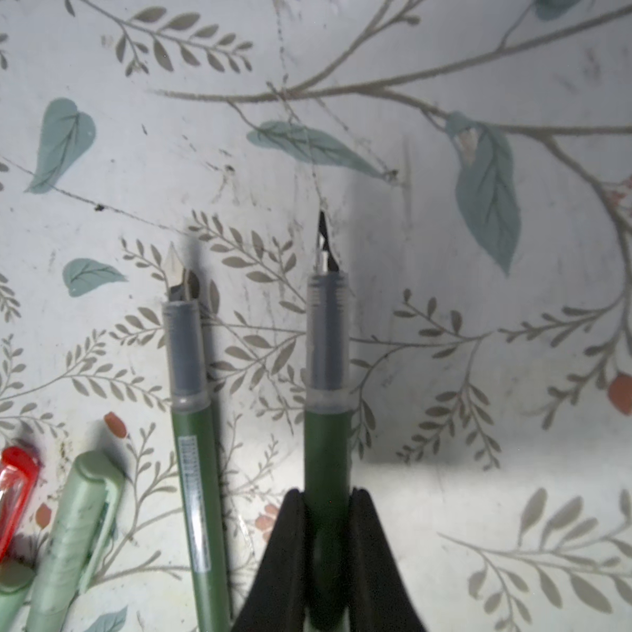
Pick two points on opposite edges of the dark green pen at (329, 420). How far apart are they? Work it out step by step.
True size ≈ 1.1 cm
Edges: (304, 420), (350, 421)
Size in pixels = √((350 - 304)² + (421 - 420)²) = 46 px
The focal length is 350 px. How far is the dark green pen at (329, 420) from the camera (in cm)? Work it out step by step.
Depth = focal length · true size / size in pixels = 350 · 1.1 / 46 = 8.4 cm
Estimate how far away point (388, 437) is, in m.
0.10
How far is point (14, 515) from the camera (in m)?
0.13
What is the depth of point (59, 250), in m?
0.12
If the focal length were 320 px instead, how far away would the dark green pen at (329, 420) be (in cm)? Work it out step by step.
Depth = focal length · true size / size in pixels = 320 · 1.1 / 46 = 7.7 cm
